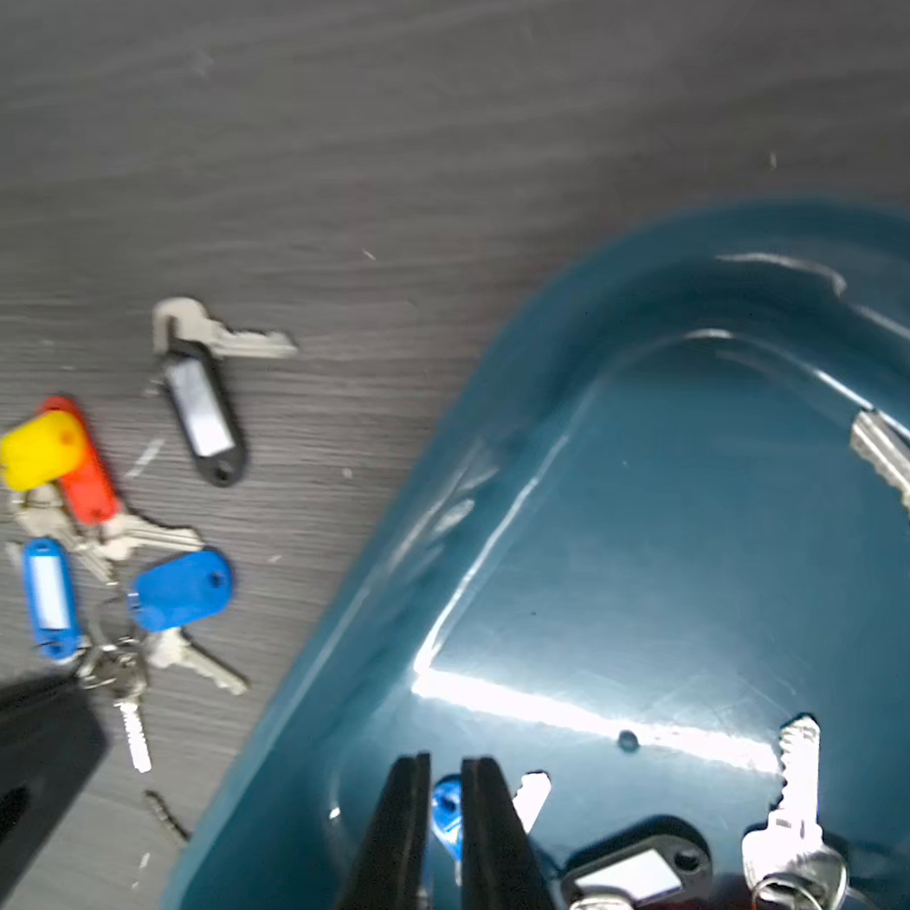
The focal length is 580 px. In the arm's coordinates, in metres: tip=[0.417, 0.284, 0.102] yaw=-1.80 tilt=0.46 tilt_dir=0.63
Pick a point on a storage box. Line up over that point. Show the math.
Storage box: at (645, 559)
Spot straight below the gripper: (566, 592)
Gap right in the image ≈ 0.021 m
Gap up in the image ≈ 0.011 m
Image right, in the arm's axes = (cos(yaw), sin(yaw)) = (cos(-1.80), sin(-1.80)) = (-0.227, -0.974)
Image up, in the arm's axes = (-sin(yaw), cos(yaw)) = (0.974, -0.227)
Move = gap right × image right + gap up × image up = 0.021 × (-0.227, -0.974) + 0.011 × (0.974, -0.227) = (0.006, -0.023) m
Target = tip + move = (0.417, 0.284) + (0.006, -0.023) = (0.423, 0.261) m
Length of the move = √(0.006² + (-0.023)²) = 0.024 m
Lined up already (within 0.02 m)? 0.024 ≥ 0.02, so no
